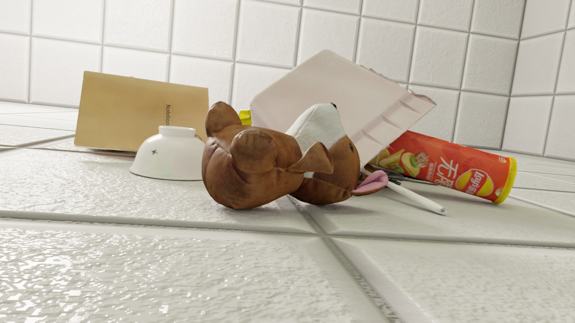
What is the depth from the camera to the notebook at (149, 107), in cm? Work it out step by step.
Edges: (78, 110), (205, 127)
Real size across the line of sight ~ 21.3 cm
Size in pixels = sqrt((205 - 78)**2 + (127 - 110)**2) = 128 px
Focal length ~ 410 px
Distance from the camera = focal length * real size / size in pixels = 410 * 21.3 / 128 = 68.2 cm
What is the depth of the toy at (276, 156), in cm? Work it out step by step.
Edges: (206, 135), (387, 184)
Real size across the line of sight ~ 20.1 cm
Size in pixels = sqrt((387 - 206)**2 + (184 - 135)**2) = 188 px
Distance from the camera = focal length * real size / size in pixels = 410 * 20.1 / 188 = 43.8 cm
